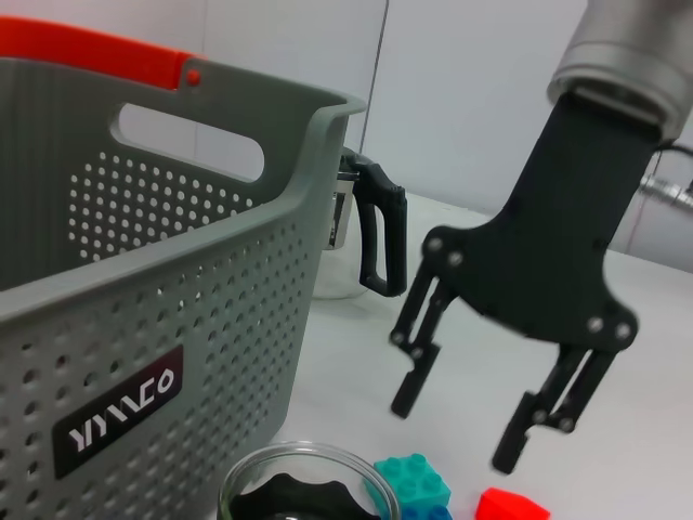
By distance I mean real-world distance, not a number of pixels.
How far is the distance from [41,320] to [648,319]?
62.9 centimetres

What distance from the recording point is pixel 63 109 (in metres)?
0.43

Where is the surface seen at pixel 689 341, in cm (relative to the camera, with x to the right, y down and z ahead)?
(33.2, 7.4, 63.3)

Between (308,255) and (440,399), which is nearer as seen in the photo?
(308,255)

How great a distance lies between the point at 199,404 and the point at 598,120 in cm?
18.9

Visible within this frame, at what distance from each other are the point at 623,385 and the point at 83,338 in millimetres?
453

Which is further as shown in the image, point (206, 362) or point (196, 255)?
point (206, 362)

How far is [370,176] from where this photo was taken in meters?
0.53

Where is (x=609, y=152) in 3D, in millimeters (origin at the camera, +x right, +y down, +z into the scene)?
(101, -42, 250)

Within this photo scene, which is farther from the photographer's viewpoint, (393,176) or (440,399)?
(393,176)

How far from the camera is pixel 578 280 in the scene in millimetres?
260

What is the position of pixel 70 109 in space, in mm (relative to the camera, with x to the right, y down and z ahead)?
(-172, -99, 426)

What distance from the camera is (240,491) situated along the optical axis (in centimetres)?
30.8

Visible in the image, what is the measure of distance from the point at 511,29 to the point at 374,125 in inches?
8.99

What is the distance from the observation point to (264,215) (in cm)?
25.7

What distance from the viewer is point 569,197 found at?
25.4 centimetres

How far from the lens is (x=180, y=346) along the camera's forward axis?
0.783 ft

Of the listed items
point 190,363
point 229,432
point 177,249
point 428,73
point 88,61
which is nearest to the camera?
point 177,249

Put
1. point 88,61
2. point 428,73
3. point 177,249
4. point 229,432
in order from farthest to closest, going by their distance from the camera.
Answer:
point 428,73, point 88,61, point 229,432, point 177,249

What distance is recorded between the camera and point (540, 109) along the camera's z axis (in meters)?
0.89

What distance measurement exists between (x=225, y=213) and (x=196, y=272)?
0.18m

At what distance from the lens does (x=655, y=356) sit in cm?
58.7

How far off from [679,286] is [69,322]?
76.6 cm
